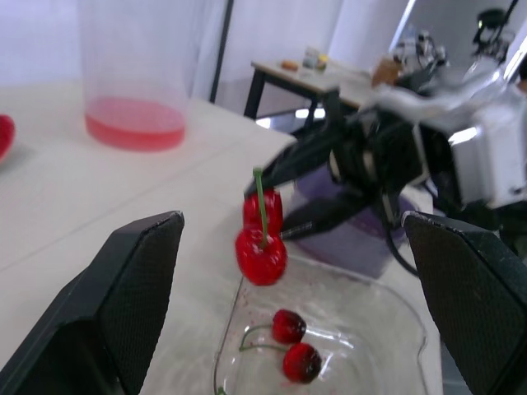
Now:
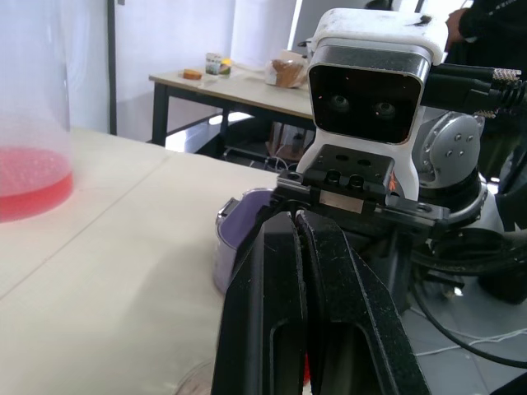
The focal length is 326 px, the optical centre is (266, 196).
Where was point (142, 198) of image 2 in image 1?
[235, 157]
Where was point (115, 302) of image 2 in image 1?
[208, 221]
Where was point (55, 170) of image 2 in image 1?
[176, 121]
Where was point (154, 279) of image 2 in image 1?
[238, 214]
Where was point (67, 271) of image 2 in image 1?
[176, 193]
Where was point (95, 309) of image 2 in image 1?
[194, 222]
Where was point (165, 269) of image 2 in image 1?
hidden
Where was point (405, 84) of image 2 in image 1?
moved
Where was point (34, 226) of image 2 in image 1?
[156, 160]
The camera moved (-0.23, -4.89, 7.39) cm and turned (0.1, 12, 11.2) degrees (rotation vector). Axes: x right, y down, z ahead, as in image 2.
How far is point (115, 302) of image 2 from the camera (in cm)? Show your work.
Match in image 1: (208, 221)
Lens distortion: small
With the camera's turn undone = (208, 221) rotated by (-0.1, -12, -11.2) degrees = (141, 241)
Disparity in y = 241 - 302 = -61 px
Pixels from centre = 241 - 196 = 45 px
Depth = (focal length · move down - pixels from centre · move ahead) / disparity = (326 · (-4.89) - 45 · 7.39) / (-61) = (-1594.14 - 332.55) / (-61) = -1926.69 / (-61) = 31.6 cm
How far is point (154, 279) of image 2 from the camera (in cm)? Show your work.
Match in image 1: (238, 214)
Lens distortion: small
With the camera's turn undone = (238, 214) rotated by (-0.1, -12, -11.2) degrees = (172, 227)
Disparity in y = 227 - 279 = -52 px
Pixels from centre = 227 - 196 = 31 px
Depth = (focal length · move down - pixels from centre · move ahead) / disparity = (326 · (-4.89) - 31 · 7.39) / (-52) = (-1594.14 - 229.09) / (-52) = -1823.23 / (-52) = 35.1 cm
